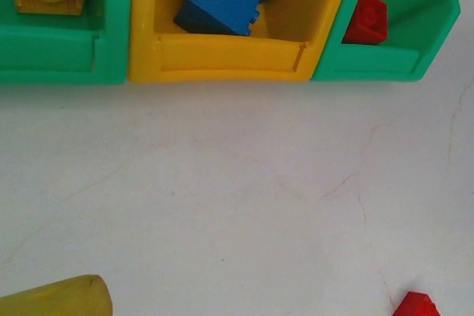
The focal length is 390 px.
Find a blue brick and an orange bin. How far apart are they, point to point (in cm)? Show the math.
Blue brick: at (221, 9), depth ≈ 23.3 cm
Orange bin: at (281, 51), depth ≈ 24.2 cm
Offset across the image ≈ 4.3 cm
Depth offset = 24.2 - 23.3 = 0.9 cm
Total distance = √(offset across the image² + depth offset²) = √(4.3² + 0.9²) = 4.4 cm
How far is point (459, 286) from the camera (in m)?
0.365
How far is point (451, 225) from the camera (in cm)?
37.3
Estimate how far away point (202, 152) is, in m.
0.250
